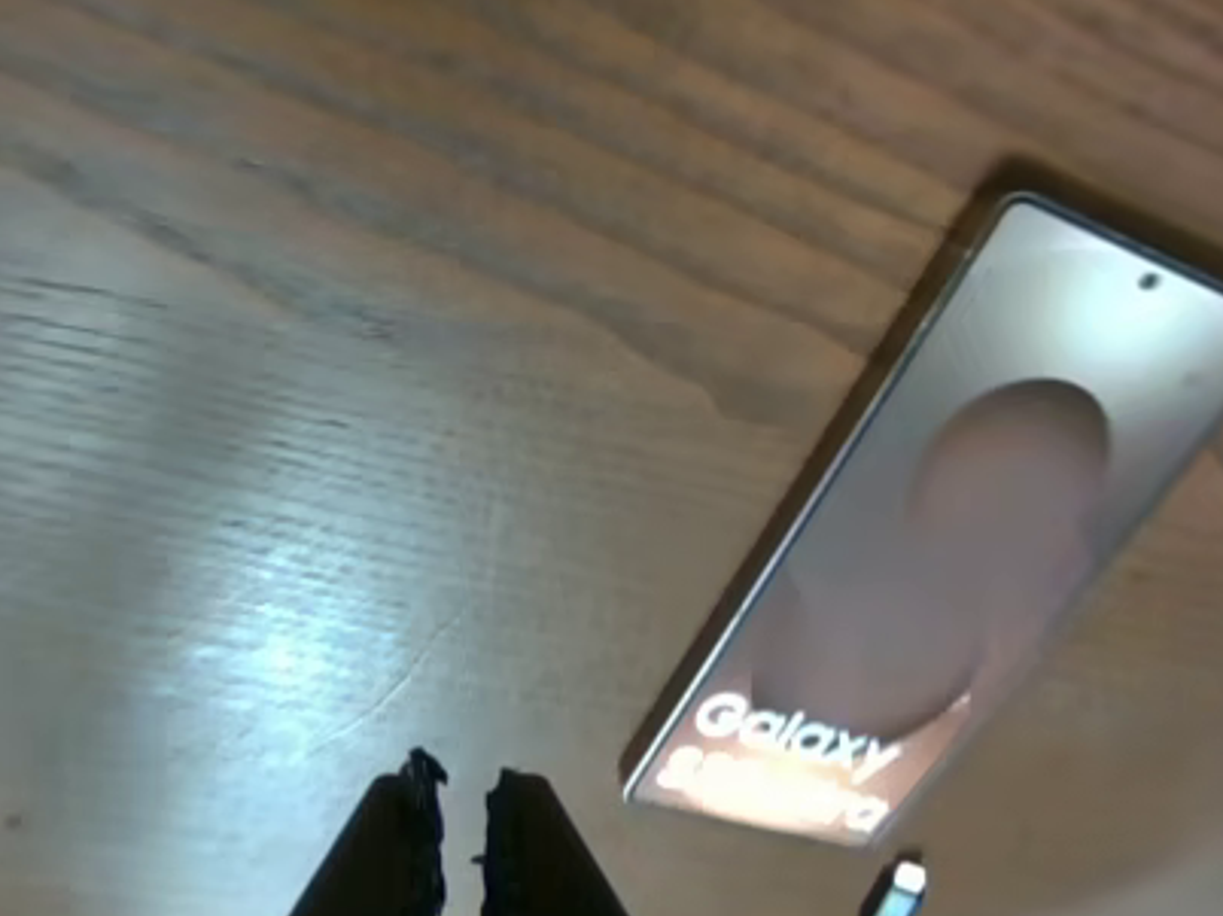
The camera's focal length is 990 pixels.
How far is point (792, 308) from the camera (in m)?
0.197
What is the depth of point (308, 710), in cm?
23.3
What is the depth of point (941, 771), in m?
0.273
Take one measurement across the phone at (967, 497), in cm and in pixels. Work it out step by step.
Actual span: about 16.2 cm
Endpoints: (722, 817), (1156, 252)
Apparent span = sqrt((1156 - 722)^2 + (817 - 252)^2) = 712 px
